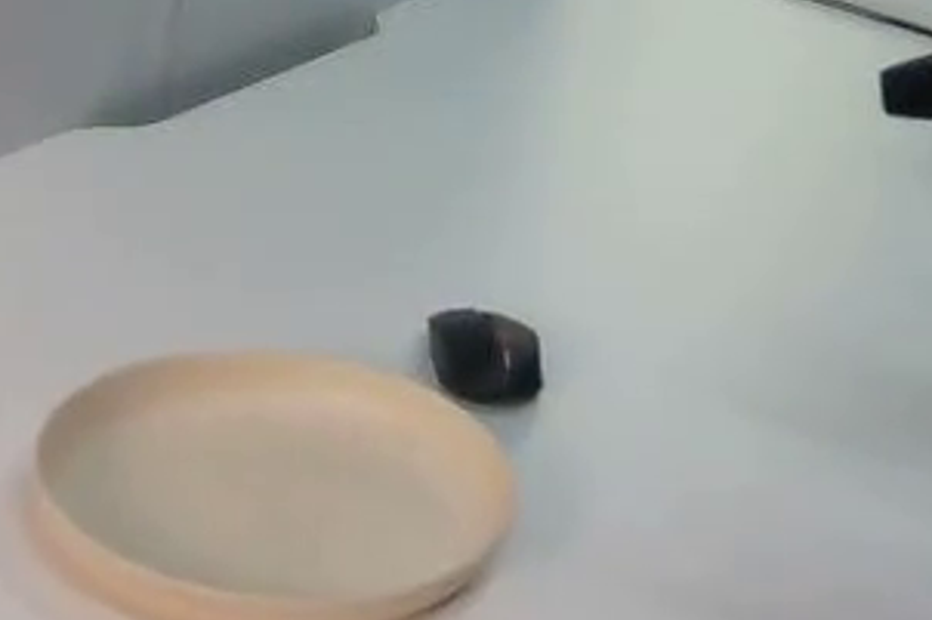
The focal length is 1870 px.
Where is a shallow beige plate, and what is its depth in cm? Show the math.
Pixel: (270, 495)
Edge pixels: (29, 498), (516, 498)
Apparent size = 516 - 29 = 487 px
Real size ~ 20.6 cm
Depth = focal length * real size / apparent size = 1870 * 20.6 / 487 = 79.1 cm
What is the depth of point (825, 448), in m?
0.98
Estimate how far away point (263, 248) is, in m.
1.07
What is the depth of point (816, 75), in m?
1.62
